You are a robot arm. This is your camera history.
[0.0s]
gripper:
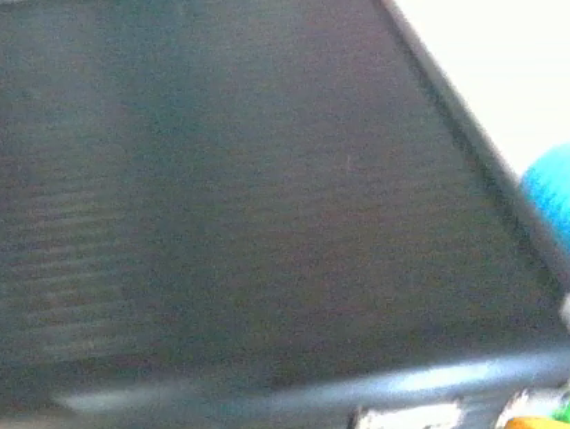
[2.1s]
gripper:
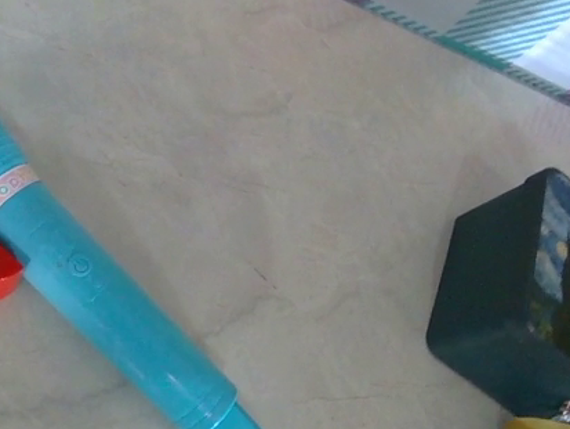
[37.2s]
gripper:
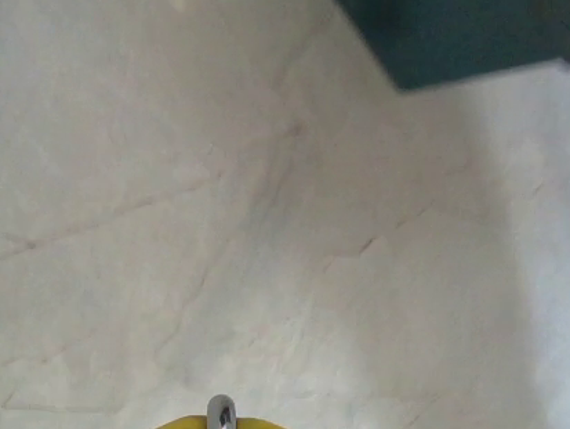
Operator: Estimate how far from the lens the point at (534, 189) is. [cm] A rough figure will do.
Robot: 30 cm
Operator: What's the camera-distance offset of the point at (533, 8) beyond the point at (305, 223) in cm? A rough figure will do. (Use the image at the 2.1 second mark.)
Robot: 18 cm
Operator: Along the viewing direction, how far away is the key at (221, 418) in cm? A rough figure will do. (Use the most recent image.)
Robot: 9 cm
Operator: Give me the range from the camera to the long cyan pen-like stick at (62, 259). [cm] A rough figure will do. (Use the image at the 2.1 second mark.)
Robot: 22 cm
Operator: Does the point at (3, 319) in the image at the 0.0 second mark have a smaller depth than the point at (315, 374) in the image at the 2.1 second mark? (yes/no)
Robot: yes
